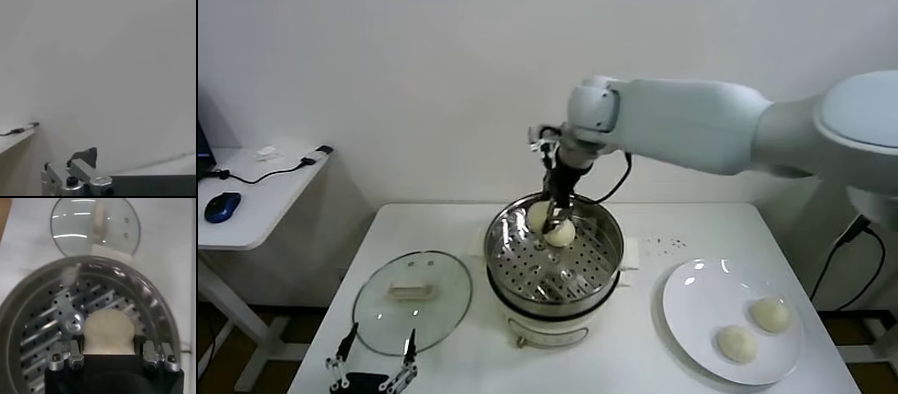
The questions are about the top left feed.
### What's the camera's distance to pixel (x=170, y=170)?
Roughly 683 millimetres from the viewpoint.

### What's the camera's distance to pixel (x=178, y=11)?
Roughly 692 millimetres from the viewpoint.

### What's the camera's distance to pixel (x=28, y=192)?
Roughly 847 millimetres from the viewpoint.

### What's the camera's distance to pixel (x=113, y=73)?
Roughly 749 millimetres from the viewpoint.

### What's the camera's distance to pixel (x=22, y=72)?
Roughly 797 millimetres from the viewpoint.

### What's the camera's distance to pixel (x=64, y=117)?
Roughly 794 millimetres from the viewpoint.

